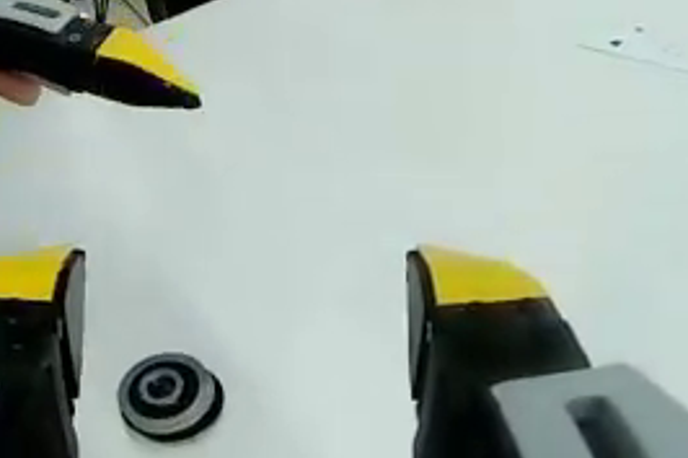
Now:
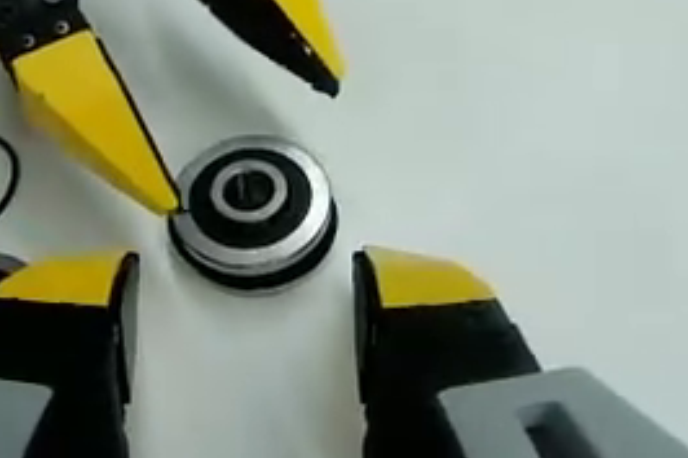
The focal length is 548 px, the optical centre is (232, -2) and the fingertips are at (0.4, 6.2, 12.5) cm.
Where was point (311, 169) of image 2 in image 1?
[197, 370]
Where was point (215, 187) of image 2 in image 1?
[141, 387]
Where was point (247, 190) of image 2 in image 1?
[160, 386]
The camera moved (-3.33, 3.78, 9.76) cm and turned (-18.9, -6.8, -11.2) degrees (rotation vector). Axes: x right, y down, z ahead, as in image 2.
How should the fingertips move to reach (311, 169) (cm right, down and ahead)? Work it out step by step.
Same point in image 1: (197, 370)
Lens distortion: too large to triangulate
Estimated depth ~ 13.5 cm
Right of the camera ~ 2.0 cm
Down from the camera ~ 4.4 cm
Offset = (right, down, depth) - fingertips = (2.0, 4.4, 13.5) - (0.4, 6.2, 12.5) = (1.6, -1.8, 1.0) cm
Between the fingers? maybe
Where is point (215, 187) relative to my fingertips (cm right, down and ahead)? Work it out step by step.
Same point in image 1: (141, 387)
Lens distortion: too large to triangulate
Estimated depth ~ 13.2 cm
Right of the camera ~ -0.4 cm
Down from the camera ~ 4.8 cm
Offset = (right, down, depth) - fingertips = (-0.4, 4.8, 13.2) - (0.4, 6.2, 12.5) = (-0.8, -1.4, 0.7) cm
Between the fingers? maybe
